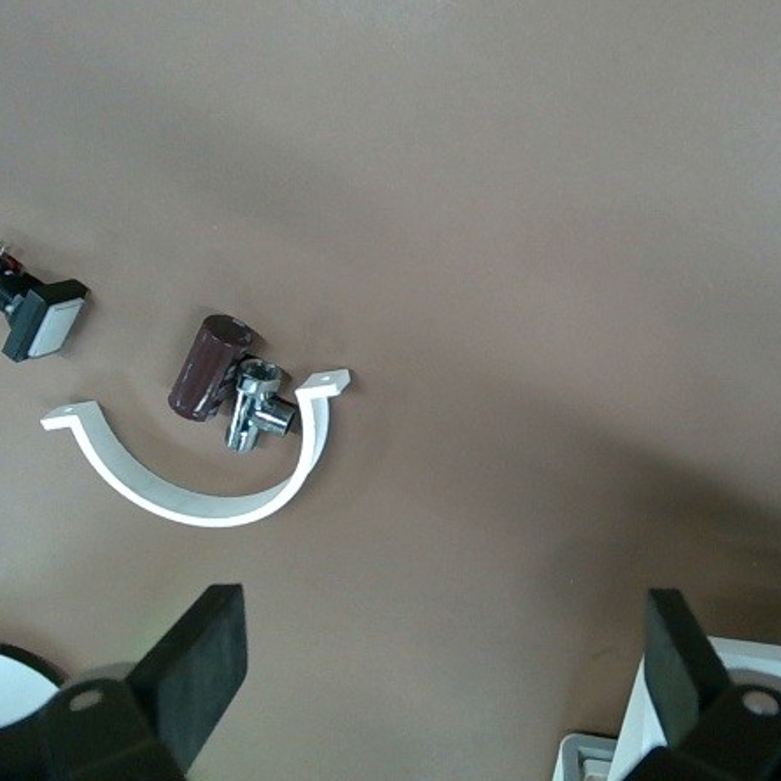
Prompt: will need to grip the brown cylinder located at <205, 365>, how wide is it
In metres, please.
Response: 0.028m

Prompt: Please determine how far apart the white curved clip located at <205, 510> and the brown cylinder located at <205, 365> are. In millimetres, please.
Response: 113mm

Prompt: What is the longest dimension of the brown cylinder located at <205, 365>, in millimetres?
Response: 66mm

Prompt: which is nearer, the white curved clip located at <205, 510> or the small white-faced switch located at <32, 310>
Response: the small white-faced switch

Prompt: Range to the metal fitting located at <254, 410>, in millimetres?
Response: 410mm

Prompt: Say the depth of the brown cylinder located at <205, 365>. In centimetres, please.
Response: 39.3cm

